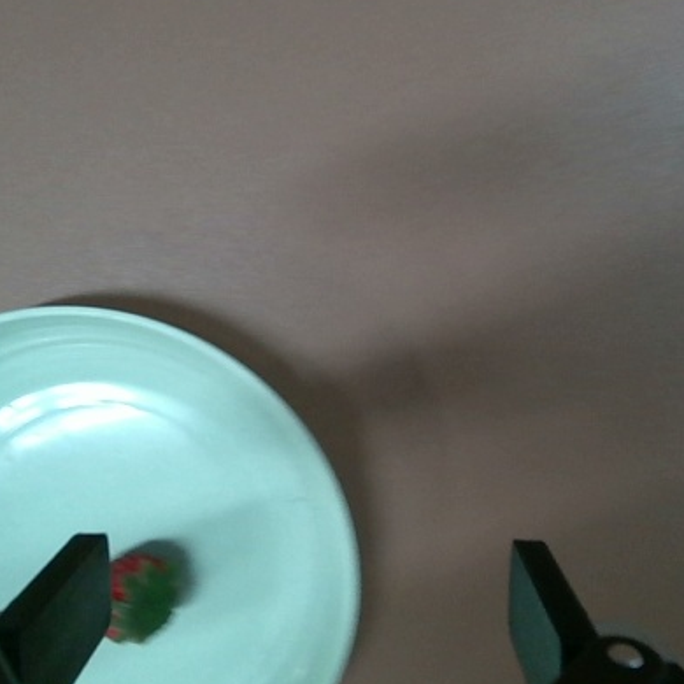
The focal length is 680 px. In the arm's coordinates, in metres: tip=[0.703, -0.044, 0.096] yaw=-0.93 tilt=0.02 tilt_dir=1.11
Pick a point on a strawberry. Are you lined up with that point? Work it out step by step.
Strawberry: pixel (144, 581)
Going straight down, the gripper lands at: (327, 482)
Gap right in the image ≈ -0.068 m
Gap up in the image ≈ -0.037 m
Image right, in the arm's axes = (cos(yaw), sin(yaw)) = (cos(-0.93), sin(-0.93)) = (0.598, -0.802)
Image up, in the arm's axes = (-sin(yaw), cos(yaw)) = (0.802, 0.598)
Move = gap right * image right + gap up * image up = -0.068 * (0.598, -0.802) + (-0.037) * (0.802, 0.598) = (-0.070, 0.032) m
Goal = tip + move = (0.703, -0.044) + (-0.070, 0.032) = (0.633, -0.012) m
Length of the move = sqrt((-0.070)^2 + 0.032^2) = 0.077 m
Lined up (within 0.02 m)? 0.077 >= 0.02, so no
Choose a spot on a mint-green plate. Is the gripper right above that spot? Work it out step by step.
Mint-green plate: pixel (39, 427)
Going straight down, the gripper lands at: (327, 482)
Gap right in the image ≈ -0.109 m
Gap up in the image ≈ 0.018 m
Image right, in the arm's axes = (cos(yaw), sin(yaw)) = (cos(-0.93), sin(-0.93)) = (0.598, -0.802)
Image up, in the arm's axes = (-sin(yaw), cos(yaw)) = (0.802, 0.598)
Move = gap right * image right + gap up * image up = -0.109 * (0.598, -0.802) + 0.018 * (0.802, 0.598) = (-0.051, 0.098) m
Goal = tip + move = (0.703, -0.044) + (-0.051, 0.098) = (0.652, 0.054) m
Length of the move = sqrt((-0.051)^2 + 0.098^2) = 0.110 m
Lined up (within 0.02 m)? 0.110 >= 0.02, so no
